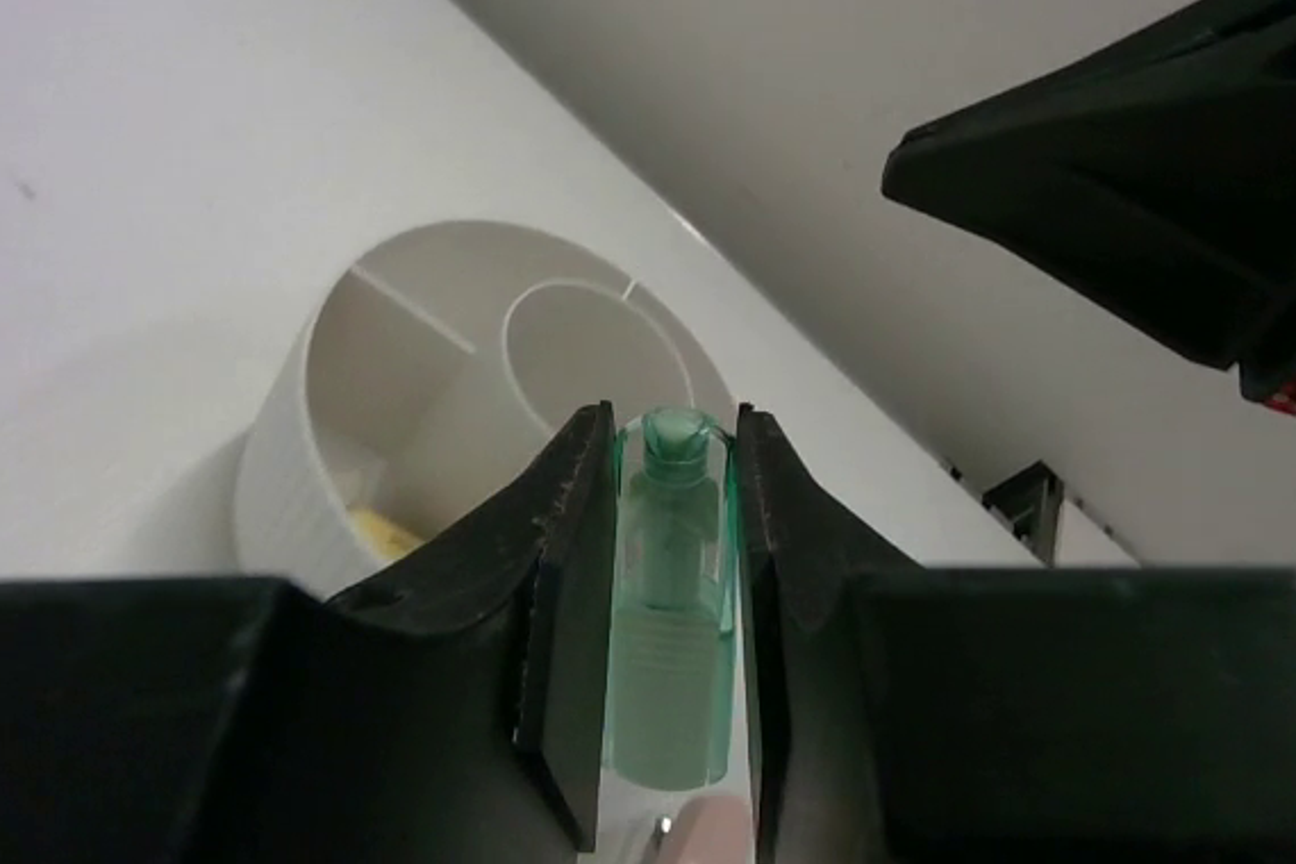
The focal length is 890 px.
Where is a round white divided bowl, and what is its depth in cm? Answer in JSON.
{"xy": [460, 344], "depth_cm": 25.2}
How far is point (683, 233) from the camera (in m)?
0.525
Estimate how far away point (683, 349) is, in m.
0.314
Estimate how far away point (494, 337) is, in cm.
23.8
